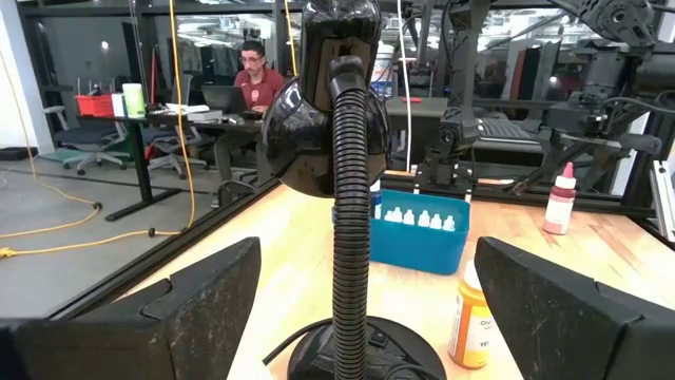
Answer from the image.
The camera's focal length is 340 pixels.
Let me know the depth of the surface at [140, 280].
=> Looks like 40.8 cm.
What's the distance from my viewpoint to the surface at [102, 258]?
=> 203.1 cm or so.
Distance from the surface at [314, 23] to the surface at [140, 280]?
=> Approximately 36.5 cm.
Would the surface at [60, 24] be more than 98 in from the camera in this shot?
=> yes
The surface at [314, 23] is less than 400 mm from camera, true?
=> yes
